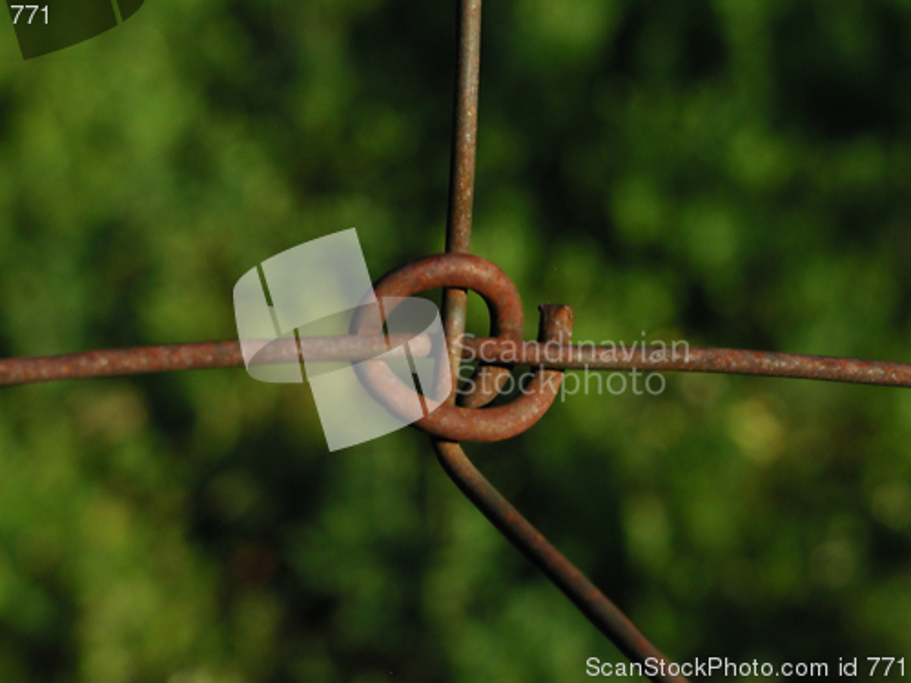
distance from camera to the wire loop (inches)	5.0
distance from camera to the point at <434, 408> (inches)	4.9
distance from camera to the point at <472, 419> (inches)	4.9
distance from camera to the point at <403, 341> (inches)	4.8
